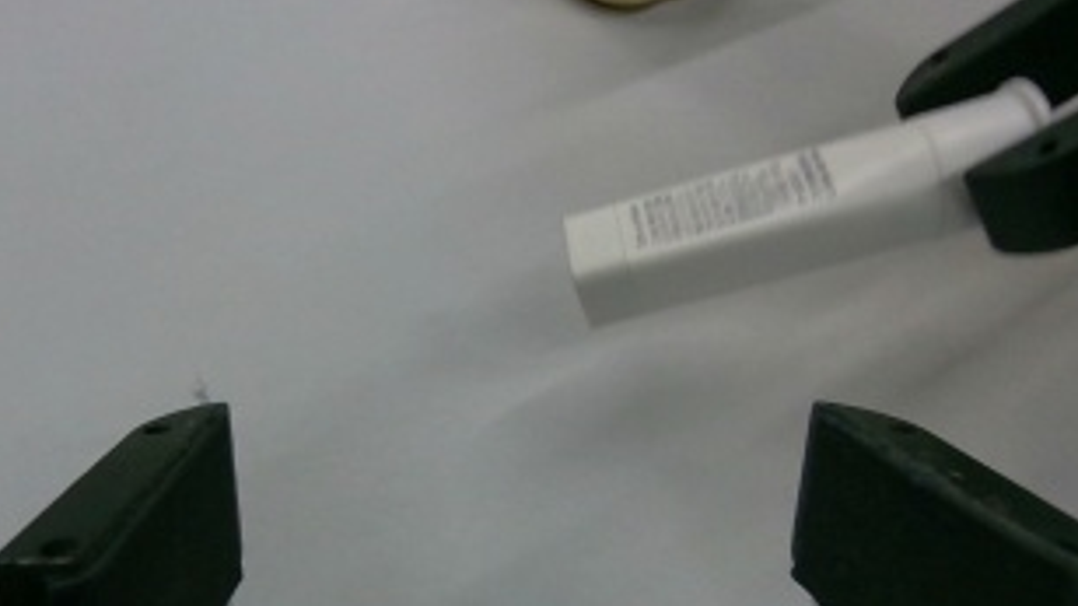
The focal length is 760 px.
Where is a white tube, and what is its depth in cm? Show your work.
Position in the image: (862, 194)
Edge pixels: (798, 150), (831, 261)
Size in pixels = sqrt((831 - 798)^2 + (261 - 150)^2) = 116 px
True size: about 2.3 cm
Distance from the camera = focal length * true size / size in pixels = 760 * 2.3 / 116 = 15.1 cm
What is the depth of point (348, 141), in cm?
25.4
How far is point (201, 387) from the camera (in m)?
0.196
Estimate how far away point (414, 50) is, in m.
0.286
